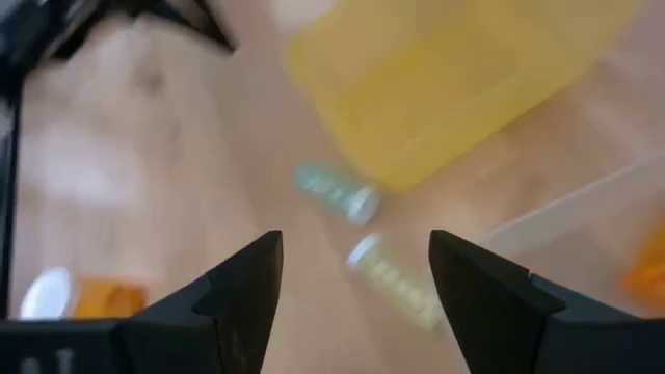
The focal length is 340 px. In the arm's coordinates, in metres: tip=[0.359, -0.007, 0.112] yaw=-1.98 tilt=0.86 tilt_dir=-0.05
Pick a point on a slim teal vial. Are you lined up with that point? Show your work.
Slim teal vial: pixel (335, 192)
Going straight down, the gripper lands at: (421, 289)
Offset right in the image ~ -0.052 m
Offset up in the image ~ 0.068 m
Image right, in the arm's axes = (cos(yaw), sin(yaw)) = (cos(-1.98), sin(-1.98)) = (-0.398, -0.917)
Image up, in the arm's axes = (-sin(yaw), cos(yaw)) = (0.917, -0.398)
Move = offset right * image right + offset up * image up = -0.052 * (-0.398, -0.917) + 0.068 * (0.917, -0.398) = (0.083, 0.021) m
Target = tip + move = (0.359, -0.007) + (0.083, 0.021) = (0.442, 0.014) m
Length of the move = sqrt(0.083**2 + 0.021**2) = 0.086 m
Lined up (within 0.02 m)? 0.086 >= 0.02, so no
